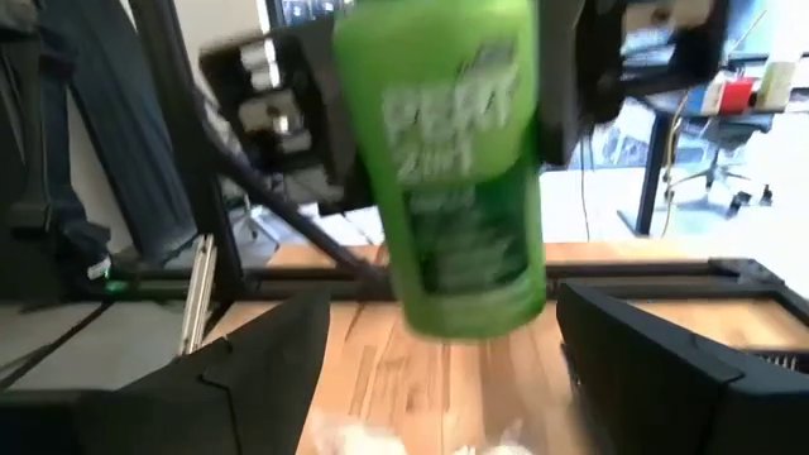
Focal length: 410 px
In camera coordinates, the green bottle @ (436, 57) has a depth of 2.8 inches.
Before approaching the green bottle, the arm must first move 0.3 inches left and 2.3 inches up.
